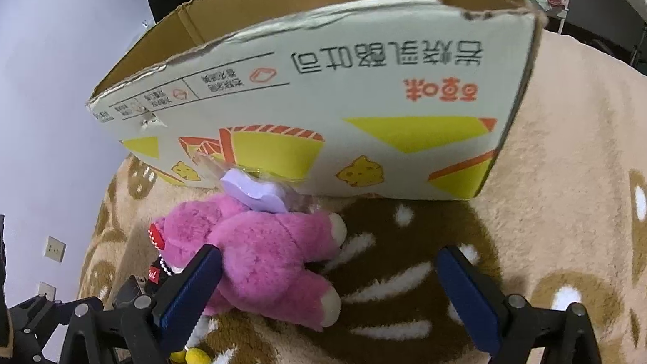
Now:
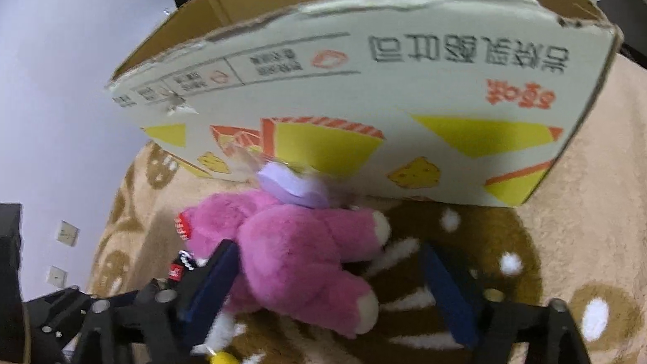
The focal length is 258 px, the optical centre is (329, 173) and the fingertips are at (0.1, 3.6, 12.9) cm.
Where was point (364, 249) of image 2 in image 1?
[323, 250]
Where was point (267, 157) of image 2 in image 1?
[229, 164]
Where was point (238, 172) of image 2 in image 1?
[207, 179]
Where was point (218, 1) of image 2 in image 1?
[189, 18]
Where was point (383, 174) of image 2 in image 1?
[332, 174]
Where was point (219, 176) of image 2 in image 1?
[191, 184]
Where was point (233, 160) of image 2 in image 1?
[201, 168]
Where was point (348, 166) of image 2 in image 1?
[299, 169]
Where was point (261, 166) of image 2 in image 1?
[225, 173]
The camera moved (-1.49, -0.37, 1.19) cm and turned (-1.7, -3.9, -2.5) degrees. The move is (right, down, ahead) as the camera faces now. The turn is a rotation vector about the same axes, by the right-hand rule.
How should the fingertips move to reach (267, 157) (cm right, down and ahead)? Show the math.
Same point in image 1: (229, 164)
Lens distortion: too large to triangulate
Depth: about 13.1 cm
Right of the camera = (x - centre x) * depth / focal length = (267 - 329) * 13.1 / 258 = -3.1 cm
Down from the camera = (y - centre y) * depth / focal length = (157 - 173) * 13.1 / 258 = -0.8 cm
Offset = (right, down, depth) - fingertips = (-3.1, -0.8, 13.1) - (0.1, 3.6, 12.9) = (-3.2, -4.4, 0.2) cm
Between the fingers? no
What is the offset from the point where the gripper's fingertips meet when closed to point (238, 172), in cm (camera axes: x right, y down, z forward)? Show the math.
Same point in image 1: (207, 179)
Lens distortion: too large to triangulate
Depth: about 16.1 cm
Right of the camera: about -6.0 cm
Down from the camera: about -0.1 cm
Offset = (right, down, depth) - fingertips = (-6.0, -0.1, 16.1) - (0.1, 3.6, 12.9) = (-6.1, -3.7, 3.2) cm
Between the fingers? no
